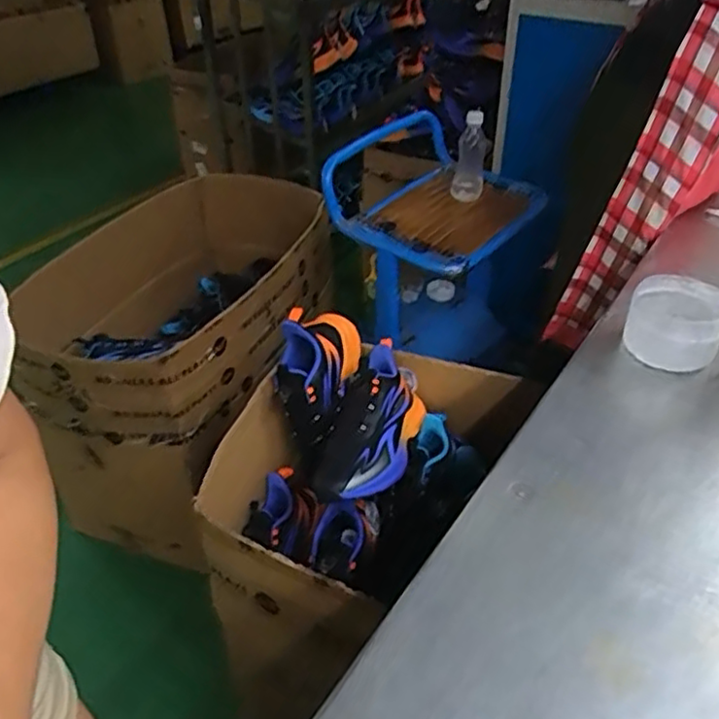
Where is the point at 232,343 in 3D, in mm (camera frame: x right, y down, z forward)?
(-216, -27, 1136)

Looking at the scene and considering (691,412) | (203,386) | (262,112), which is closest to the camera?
(691,412)

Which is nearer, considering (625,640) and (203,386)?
(625,640)

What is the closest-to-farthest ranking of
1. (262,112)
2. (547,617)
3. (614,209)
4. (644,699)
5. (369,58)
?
(644,699) < (547,617) < (614,209) < (262,112) < (369,58)

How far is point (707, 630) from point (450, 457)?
0.49 metres

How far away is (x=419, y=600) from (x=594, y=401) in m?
0.28

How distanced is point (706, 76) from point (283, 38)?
1.21 meters

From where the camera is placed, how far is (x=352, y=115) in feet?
6.54

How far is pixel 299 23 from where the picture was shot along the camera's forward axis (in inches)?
66.85

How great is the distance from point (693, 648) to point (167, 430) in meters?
0.83

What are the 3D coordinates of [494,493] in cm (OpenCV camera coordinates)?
(11.4, 11.3, 56.2)

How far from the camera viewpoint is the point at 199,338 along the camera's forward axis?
1.08 m

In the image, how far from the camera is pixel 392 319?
135.7cm

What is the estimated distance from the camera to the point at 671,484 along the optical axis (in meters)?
0.56

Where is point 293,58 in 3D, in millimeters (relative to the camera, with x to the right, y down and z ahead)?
(-170, -779, 1726)

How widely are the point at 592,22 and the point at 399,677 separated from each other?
3.897 ft

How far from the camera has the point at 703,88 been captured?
82.5cm

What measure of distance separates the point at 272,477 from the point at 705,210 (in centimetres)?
73.2

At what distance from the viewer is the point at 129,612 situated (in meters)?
1.14

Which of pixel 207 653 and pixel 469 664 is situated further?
pixel 207 653

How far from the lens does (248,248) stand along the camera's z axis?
1605 mm

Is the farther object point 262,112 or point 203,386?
point 262,112

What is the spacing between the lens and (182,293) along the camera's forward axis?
5.406 feet
